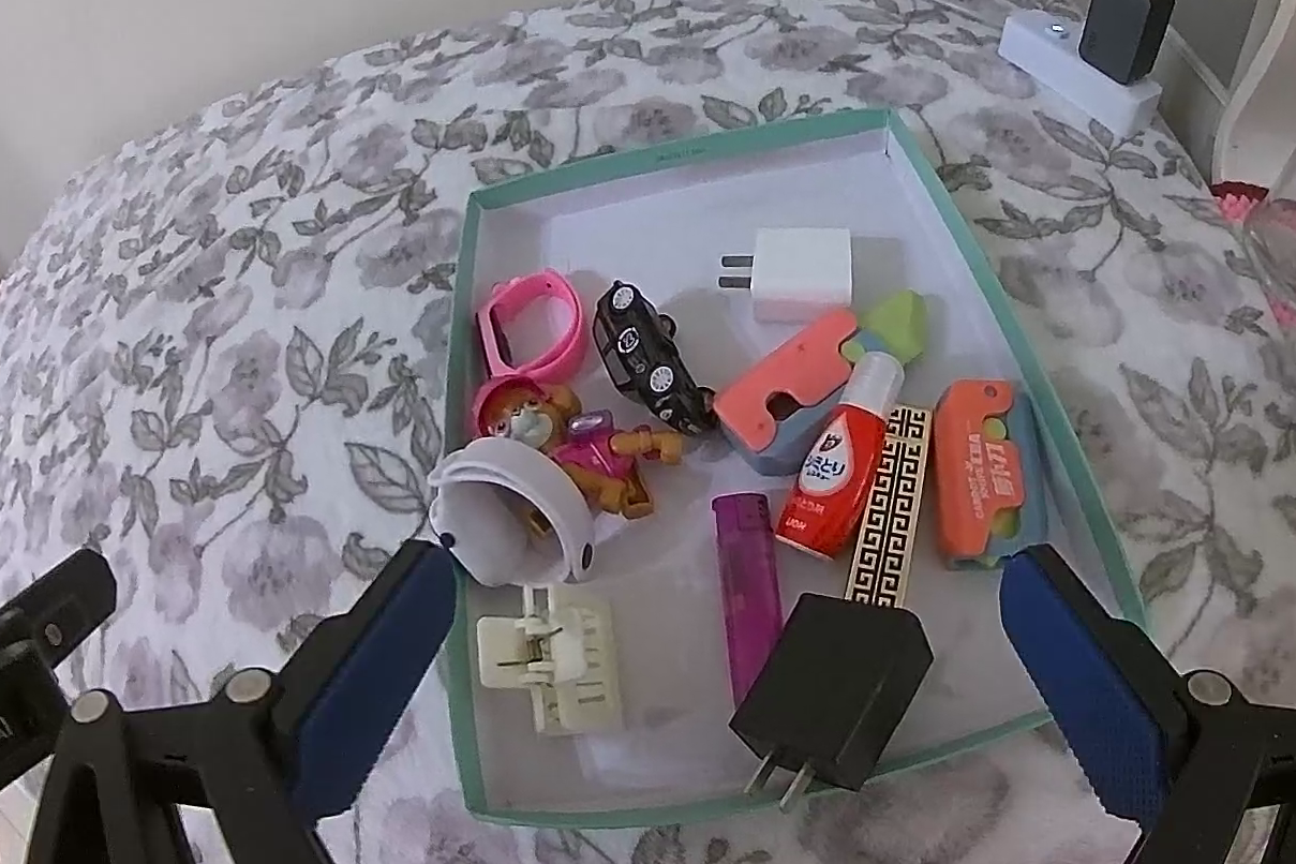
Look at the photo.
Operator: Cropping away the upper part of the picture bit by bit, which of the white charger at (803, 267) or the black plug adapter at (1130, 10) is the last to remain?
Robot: the white charger
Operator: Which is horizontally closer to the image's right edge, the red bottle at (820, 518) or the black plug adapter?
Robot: the black plug adapter
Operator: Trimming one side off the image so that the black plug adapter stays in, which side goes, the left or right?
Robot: left
